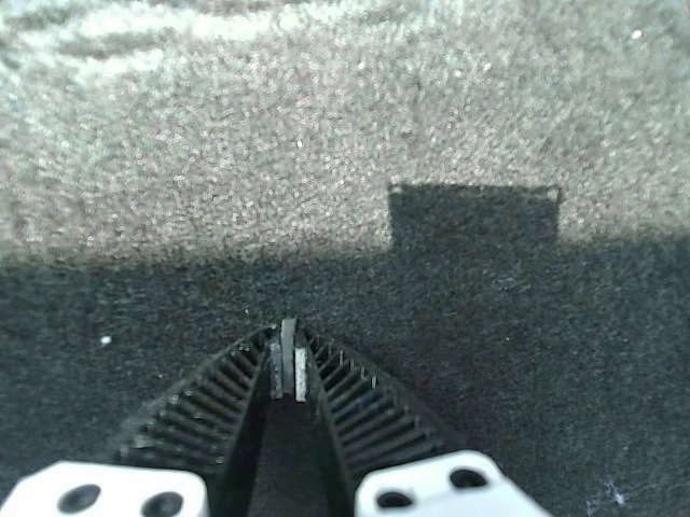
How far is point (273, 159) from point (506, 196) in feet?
0.201

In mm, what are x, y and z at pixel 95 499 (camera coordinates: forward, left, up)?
(68, 33, -34)

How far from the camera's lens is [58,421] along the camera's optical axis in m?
0.143

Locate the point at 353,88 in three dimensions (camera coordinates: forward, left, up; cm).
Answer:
(12.1, -0.5, 4.0)

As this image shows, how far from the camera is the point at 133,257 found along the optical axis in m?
0.130

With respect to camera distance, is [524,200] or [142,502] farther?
[524,200]

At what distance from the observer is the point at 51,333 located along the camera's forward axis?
0.135m

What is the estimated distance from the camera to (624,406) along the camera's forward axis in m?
0.145

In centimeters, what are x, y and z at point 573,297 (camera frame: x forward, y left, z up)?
(13.6, -6.6, -1.3)

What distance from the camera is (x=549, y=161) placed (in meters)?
0.127

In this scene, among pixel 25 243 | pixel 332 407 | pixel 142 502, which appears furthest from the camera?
pixel 25 243

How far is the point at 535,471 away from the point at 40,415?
0.486ft

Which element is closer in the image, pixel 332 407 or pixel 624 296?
pixel 332 407

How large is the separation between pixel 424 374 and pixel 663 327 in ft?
0.225

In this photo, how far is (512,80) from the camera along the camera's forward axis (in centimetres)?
12.2

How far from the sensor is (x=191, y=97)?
0.119m

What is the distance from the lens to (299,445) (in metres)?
0.143

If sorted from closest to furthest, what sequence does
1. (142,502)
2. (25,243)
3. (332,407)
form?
(142,502), (332,407), (25,243)

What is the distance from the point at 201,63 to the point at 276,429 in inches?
3.89

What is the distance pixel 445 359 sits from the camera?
0.459 feet

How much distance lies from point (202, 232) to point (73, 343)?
49 millimetres

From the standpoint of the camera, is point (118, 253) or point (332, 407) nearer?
point (332, 407)

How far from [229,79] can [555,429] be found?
13.5 centimetres
